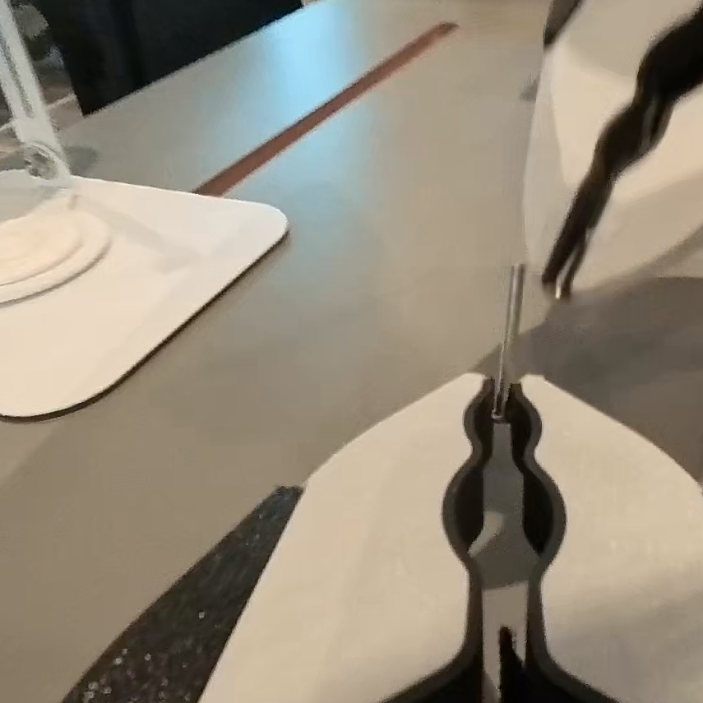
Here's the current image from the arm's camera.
Prompt: In the actual world, point [74, 207] is how far from point [433, 542]? Answer in cm.
Response: around 38.5 cm

Prompt: What is the depth value of point [507, 261]? Answer in cm.
Response: around 31.2 cm

Prompt: From this vantage point, how far off is point [309, 120]? Answer in cm.
Response: around 49.1 cm

Prompt: How far back from the lens is point [638, 84]? Answer in cm.
Response: around 14.2 cm

